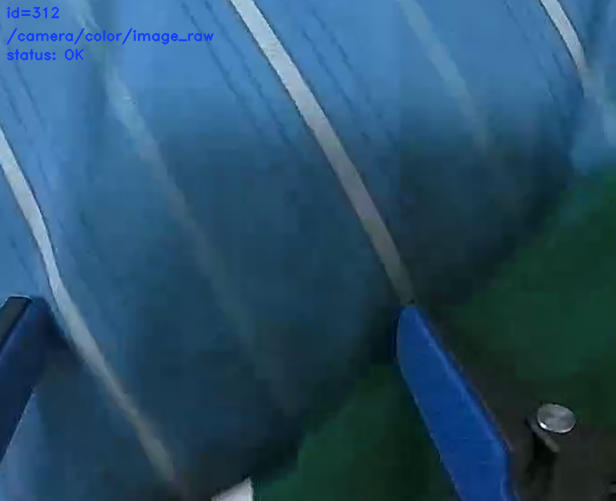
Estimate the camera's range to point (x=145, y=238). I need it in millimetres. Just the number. 106
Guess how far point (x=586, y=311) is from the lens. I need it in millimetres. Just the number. 112
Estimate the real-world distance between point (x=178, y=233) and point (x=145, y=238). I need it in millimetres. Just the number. 7
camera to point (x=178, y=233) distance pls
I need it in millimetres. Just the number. 107
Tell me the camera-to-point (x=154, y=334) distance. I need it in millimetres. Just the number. 108
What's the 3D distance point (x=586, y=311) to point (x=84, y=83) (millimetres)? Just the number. 118
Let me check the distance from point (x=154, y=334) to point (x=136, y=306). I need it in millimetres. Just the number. 6
